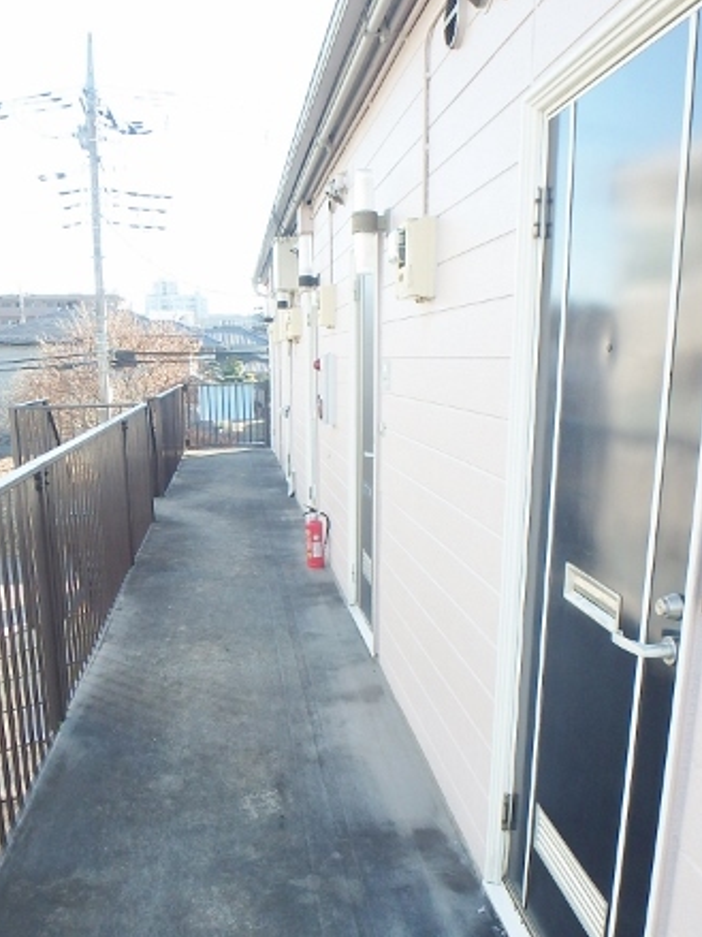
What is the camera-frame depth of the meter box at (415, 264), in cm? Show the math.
Edge pixels: (415, 218), (415, 301)
True size across the view ~ 28.4 cm
Size in pixels = 301 - 218 = 83 px
Focal length ~ 830 px
Distance = focal length * true size / size in pixels = 830 * 28.4 / 83 = 284.0 cm
